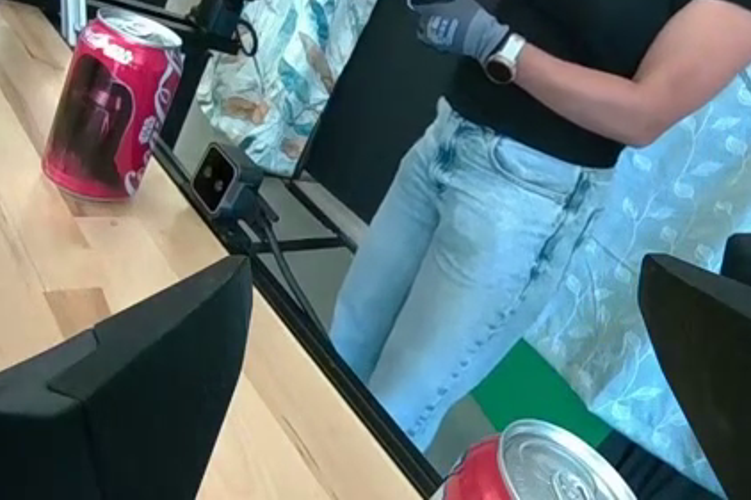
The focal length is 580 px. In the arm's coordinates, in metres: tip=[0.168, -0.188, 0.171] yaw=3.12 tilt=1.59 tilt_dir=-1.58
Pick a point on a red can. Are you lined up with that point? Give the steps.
Red can: pixel (525, 467)
Spot straight below the gripper: below the image
Error right in the image ≈ 0.072 m
Error up in the image ≈ 0.055 m
Image right, in the arm's axes = (cos(yaw), sin(yaw)) = (cos(3.12), sin(3.12)) = (-1.000, 0.022)
Image up, in the arm's axes = (-sin(yaw), cos(yaw)) = (-0.022, -1.000)
Move = error right · image right + error up · image up = 0.072 · (-1.000, 0.022) + 0.055 · (-0.022, -1.000) = (-0.073, -0.053) m
Goal = tip + move = (0.168, -0.188) + (-0.073, -0.053) = (0.095, -0.241) m
Distance to move = √((-0.073)² + (-0.053)²) = 0.090 m
Lined up (within 0.02 m)? 0.090 ≥ 0.02, so no
